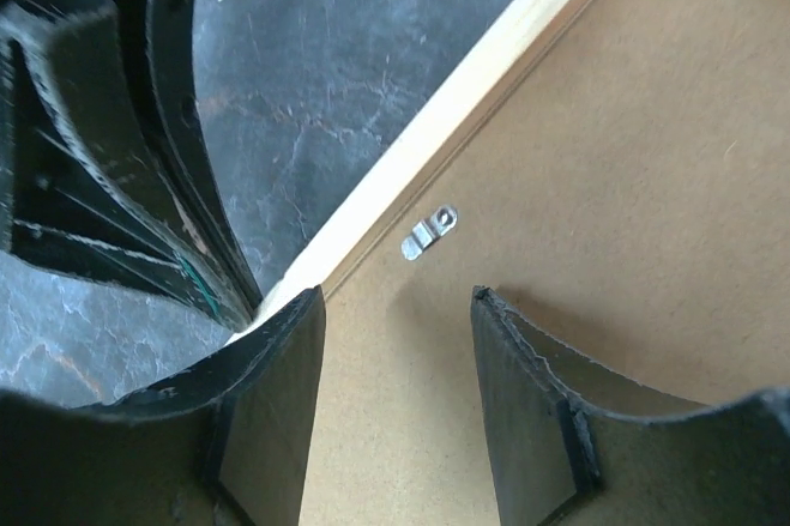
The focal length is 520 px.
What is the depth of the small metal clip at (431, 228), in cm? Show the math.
True span ≈ 2.3 cm
Edge pixels: (401, 253), (455, 209)
Apparent span = √((455 - 401)² + (253 - 209)²) = 70 px
Depth = focal length × true span / apparent span = 520 × 2.3 / 70 = 17.1 cm
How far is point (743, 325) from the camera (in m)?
0.123
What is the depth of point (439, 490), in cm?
15.8
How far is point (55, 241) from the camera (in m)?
0.166
